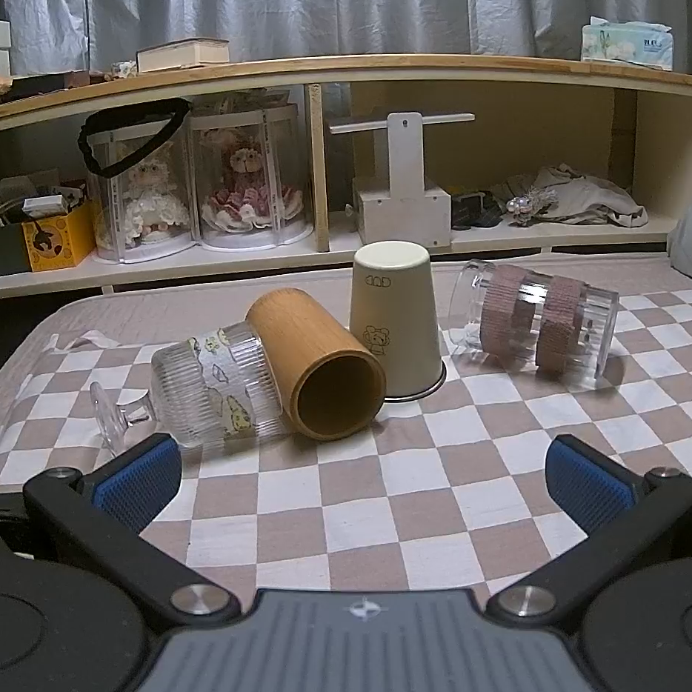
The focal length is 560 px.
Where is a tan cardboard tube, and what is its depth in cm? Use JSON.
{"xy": [309, 332], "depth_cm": 38.4}
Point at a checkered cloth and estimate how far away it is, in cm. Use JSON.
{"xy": [436, 496], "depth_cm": 32.6}
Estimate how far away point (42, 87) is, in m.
0.674
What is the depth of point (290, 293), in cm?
44.4
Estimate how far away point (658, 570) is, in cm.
6.0
